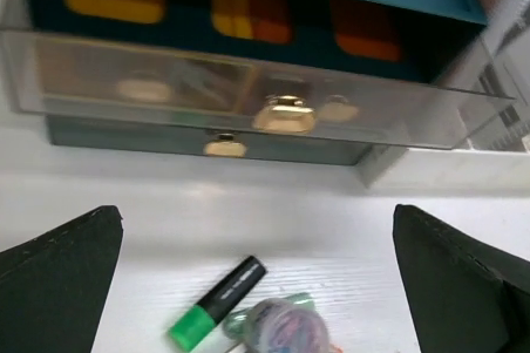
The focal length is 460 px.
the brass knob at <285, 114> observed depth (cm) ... 28.3
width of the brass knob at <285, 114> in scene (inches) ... 0.9
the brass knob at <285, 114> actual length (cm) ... 3.6
